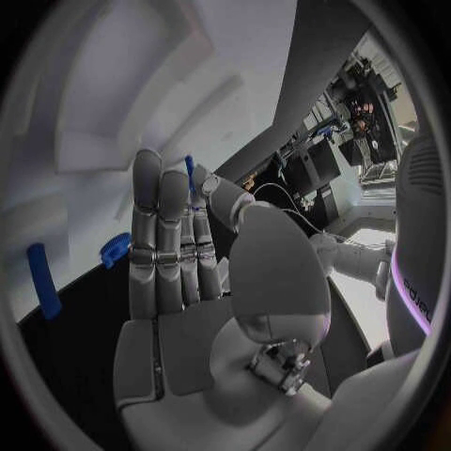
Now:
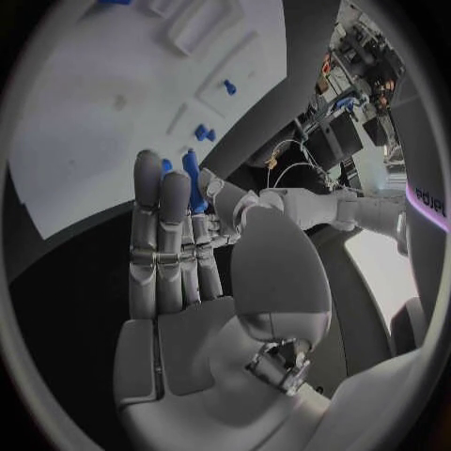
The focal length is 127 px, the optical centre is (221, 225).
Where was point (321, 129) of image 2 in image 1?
[300, 156]
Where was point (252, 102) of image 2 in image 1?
[230, 154]
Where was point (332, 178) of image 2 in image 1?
[308, 199]
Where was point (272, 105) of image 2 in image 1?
[254, 149]
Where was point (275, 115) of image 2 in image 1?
[256, 155]
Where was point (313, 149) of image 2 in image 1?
[291, 175]
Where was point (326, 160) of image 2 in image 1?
[303, 186]
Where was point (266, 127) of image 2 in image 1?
[245, 166]
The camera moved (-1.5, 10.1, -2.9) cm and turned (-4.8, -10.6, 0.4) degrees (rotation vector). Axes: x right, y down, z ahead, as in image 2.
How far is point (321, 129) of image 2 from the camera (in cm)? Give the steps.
Same point in image 1: (300, 156)
Lens distortion: too large to triangulate
Depth by eye ≈ 74.7 cm
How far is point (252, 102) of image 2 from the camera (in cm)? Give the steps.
Same point in image 1: (230, 154)
Lens distortion: too large to triangulate
Depth by eye ≈ 23.3 cm
